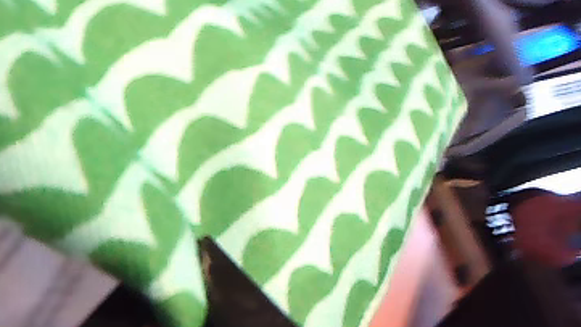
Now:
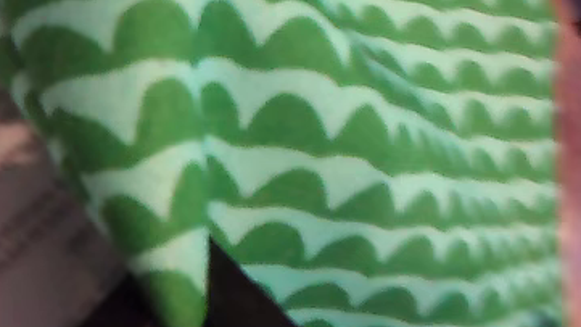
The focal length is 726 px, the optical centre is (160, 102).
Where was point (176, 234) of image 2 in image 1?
moved
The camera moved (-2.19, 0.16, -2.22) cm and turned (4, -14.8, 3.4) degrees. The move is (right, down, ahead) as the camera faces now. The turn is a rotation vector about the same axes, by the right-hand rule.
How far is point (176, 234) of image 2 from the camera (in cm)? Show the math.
Same point in image 1: it moved, so can't triangulate
Depth by eye ≈ 10.0 cm
